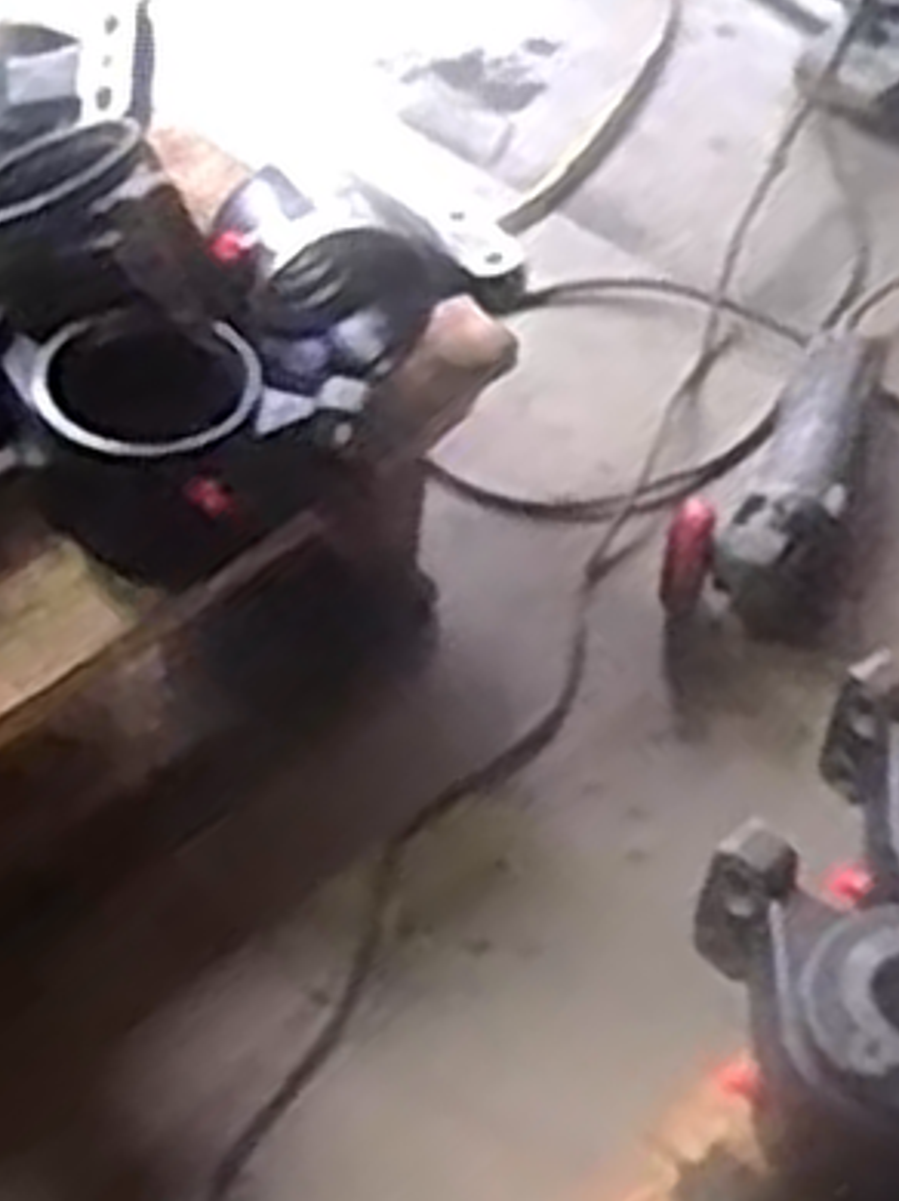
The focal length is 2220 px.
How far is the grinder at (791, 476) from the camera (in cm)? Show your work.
Endpoints: (832, 332), (760, 637)
Physical size ≈ 20.2 cm
Size in the image = √((832 − 760)² + (637 − 332)²) = 313 px
Distance = focal length × physical size / size in the image = 2220 × 20.2 / 313 = 143.3 cm
